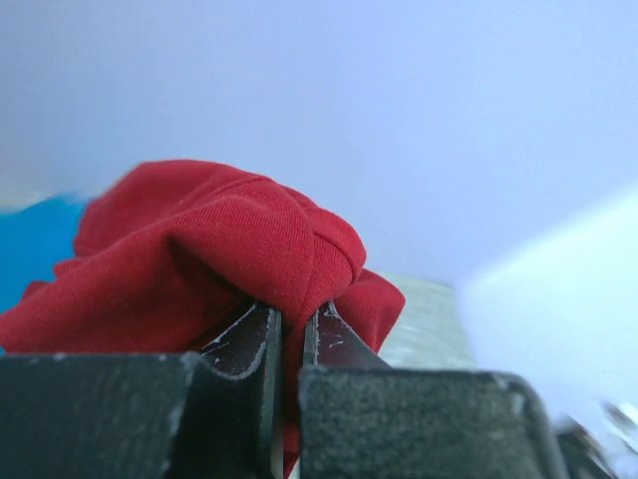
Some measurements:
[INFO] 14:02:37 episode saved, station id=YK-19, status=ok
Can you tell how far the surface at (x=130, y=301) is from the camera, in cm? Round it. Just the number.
11
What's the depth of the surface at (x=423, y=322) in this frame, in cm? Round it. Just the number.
95
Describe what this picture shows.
A bunched-up piece of red fabric is pinched between two dark gripper jaws, with a blurry, pale background behind it.
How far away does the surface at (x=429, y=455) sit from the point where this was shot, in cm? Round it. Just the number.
3
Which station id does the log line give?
The station id is YK-19.
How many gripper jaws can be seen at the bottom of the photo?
There are two gripper jaws.
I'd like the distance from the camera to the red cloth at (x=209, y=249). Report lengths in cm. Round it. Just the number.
10
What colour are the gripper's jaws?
Dark grey or black
